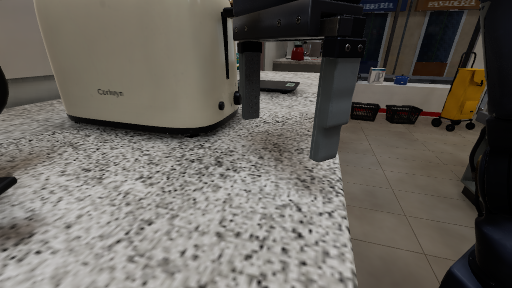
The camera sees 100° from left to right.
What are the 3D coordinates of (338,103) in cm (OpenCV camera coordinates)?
(5.4, -2.7, 14.2)

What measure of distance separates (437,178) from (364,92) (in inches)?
89.09

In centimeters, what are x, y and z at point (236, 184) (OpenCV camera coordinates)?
(-1.8, 3.7, 19.8)

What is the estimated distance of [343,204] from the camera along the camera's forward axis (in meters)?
0.17

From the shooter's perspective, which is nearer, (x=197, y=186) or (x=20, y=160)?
(x=197, y=186)

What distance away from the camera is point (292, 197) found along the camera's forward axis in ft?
0.59

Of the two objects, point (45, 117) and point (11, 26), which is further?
point (11, 26)

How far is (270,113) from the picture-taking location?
420mm

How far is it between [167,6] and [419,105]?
4.47 m

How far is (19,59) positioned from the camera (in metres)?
0.44

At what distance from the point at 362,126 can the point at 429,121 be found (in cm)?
124.4

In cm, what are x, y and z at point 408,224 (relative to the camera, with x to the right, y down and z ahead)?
(98.2, 51.9, 138.8)

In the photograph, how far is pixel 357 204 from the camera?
156.2 cm

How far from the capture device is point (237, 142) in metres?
0.29

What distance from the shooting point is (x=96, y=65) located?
28.1 centimetres

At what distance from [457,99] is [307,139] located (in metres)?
3.75

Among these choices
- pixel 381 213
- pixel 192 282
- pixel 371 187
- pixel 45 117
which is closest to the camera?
pixel 192 282

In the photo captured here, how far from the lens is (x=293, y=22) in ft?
0.45

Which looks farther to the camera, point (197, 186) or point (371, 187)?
point (371, 187)

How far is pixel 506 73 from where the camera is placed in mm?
272

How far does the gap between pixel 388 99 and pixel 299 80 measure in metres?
3.54

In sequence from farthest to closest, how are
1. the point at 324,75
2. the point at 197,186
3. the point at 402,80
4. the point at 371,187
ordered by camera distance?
1. the point at 402,80
2. the point at 371,187
3. the point at 197,186
4. the point at 324,75

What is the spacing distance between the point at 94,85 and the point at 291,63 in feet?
8.60
